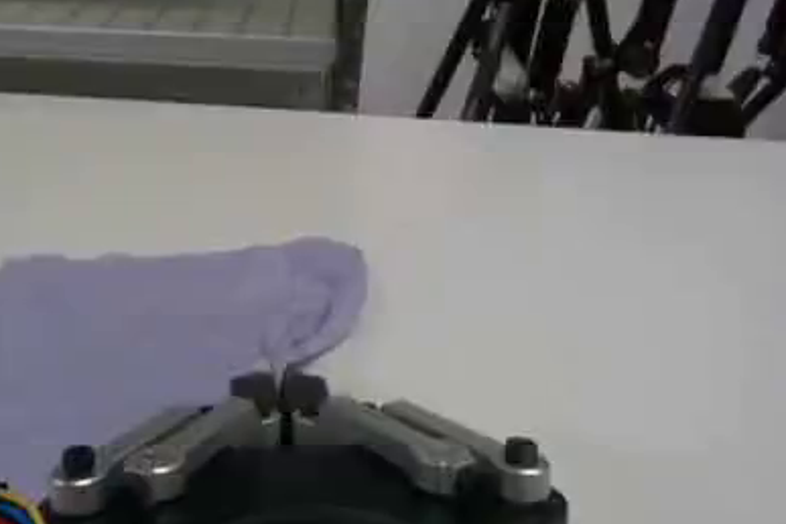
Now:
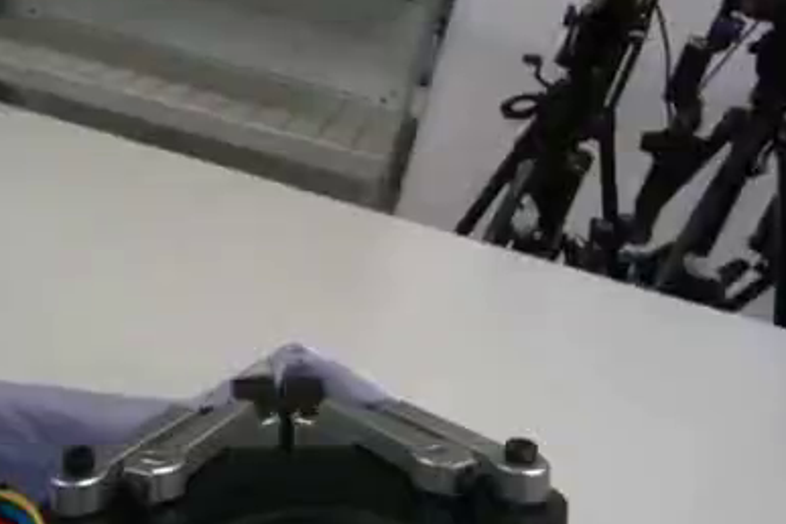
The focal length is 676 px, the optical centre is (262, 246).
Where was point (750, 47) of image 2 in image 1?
out of view
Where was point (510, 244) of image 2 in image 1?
[491, 114]
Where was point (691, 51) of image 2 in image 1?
out of view
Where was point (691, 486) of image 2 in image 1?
out of view
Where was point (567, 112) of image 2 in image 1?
out of view
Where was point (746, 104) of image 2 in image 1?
out of view
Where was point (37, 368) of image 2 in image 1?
out of view
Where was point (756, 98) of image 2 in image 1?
out of view
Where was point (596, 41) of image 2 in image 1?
out of view
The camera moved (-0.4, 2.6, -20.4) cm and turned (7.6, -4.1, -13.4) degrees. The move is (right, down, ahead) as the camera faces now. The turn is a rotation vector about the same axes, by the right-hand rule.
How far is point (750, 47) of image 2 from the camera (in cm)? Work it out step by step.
In image 1: out of view, so can't triangulate
Estimated depth ≈ 101.9 cm
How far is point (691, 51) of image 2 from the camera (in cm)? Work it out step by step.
In image 1: out of view, so can't triangulate
Estimated depth ≈ 96.3 cm
